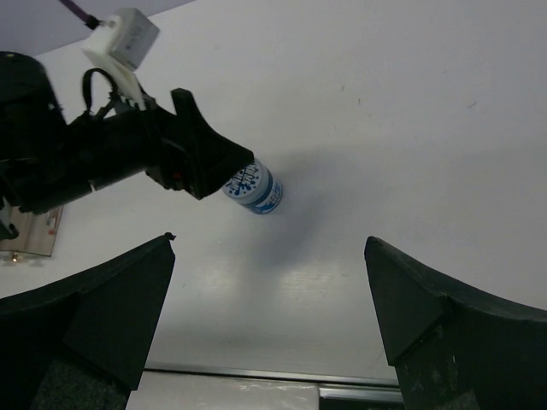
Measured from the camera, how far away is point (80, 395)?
8.4 centimetres

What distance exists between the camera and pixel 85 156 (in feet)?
0.883

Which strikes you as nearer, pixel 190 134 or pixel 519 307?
pixel 519 307

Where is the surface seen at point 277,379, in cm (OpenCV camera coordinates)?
(-0.5, 22.2, 41.7)

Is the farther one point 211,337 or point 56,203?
point 211,337

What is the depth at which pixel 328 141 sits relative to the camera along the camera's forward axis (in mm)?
493

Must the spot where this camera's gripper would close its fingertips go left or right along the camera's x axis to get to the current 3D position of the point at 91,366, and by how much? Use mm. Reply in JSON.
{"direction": "left", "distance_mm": 44}

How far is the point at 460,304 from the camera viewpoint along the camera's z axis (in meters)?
0.077

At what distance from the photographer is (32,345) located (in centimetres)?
6.7

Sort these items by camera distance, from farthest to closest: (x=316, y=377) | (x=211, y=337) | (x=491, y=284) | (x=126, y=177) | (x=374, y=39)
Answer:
(x=374, y=39), (x=211, y=337), (x=316, y=377), (x=491, y=284), (x=126, y=177)

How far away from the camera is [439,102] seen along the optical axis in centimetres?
45.2

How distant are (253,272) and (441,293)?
1.316ft

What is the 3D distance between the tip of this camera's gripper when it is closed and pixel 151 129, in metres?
0.195

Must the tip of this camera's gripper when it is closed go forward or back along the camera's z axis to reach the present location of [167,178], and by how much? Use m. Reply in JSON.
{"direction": "forward", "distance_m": 0.168}

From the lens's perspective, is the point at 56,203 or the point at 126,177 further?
the point at 126,177

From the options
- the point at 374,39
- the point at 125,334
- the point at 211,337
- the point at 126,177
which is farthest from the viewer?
the point at 374,39

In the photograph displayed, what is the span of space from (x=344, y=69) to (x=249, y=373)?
18.09 inches

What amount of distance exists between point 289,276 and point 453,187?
0.778 ft

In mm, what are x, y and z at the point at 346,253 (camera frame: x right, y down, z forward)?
(85, 66, 434)

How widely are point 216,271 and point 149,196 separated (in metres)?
0.197

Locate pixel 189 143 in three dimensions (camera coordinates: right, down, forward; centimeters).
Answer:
(-8.0, -5.2, 29.4)

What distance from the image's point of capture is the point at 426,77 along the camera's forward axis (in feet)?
1.540

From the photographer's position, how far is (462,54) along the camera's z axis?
1.512 ft

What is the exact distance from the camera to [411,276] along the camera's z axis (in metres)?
0.098

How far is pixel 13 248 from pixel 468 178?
0.793 meters

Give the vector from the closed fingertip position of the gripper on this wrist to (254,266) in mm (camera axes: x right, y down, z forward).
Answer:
(-32, 72, 324)

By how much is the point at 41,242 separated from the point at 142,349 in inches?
25.99
